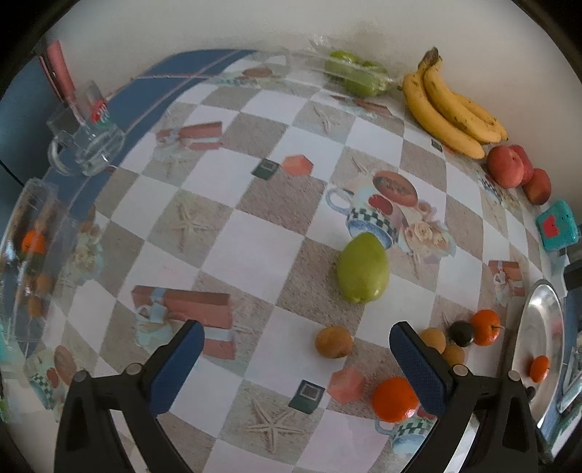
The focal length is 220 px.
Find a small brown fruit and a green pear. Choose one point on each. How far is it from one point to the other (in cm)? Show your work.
Small brown fruit: pixel (333, 342), depth: about 14.2 cm
Green pear: pixel (362, 273), depth: about 14.4 cm
Offset across the image: about 5.1 cm
Depth offset = 14.4 - 14.2 = 0.2 cm
Total distance = sqrt(offset across the image^2 + depth offset^2) = sqrt(5.1^2 + 0.2^2) = 5.1 cm
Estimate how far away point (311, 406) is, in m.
0.140
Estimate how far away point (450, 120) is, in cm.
22.3
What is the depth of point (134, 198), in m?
0.187
